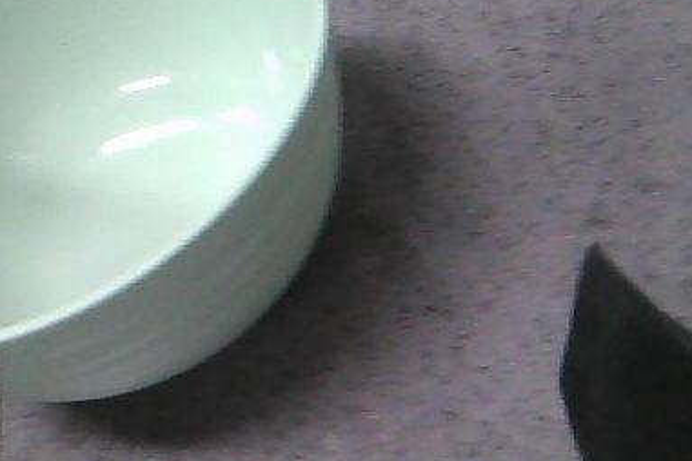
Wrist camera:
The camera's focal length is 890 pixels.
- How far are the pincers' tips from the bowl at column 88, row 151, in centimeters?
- 28.5 centimeters
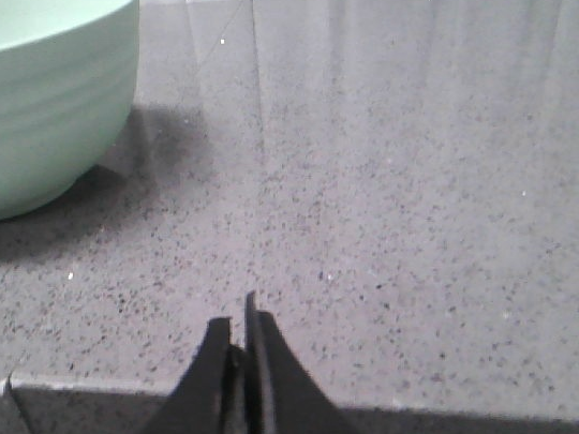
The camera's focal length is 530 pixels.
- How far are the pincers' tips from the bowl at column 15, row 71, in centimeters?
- 15.0 centimeters
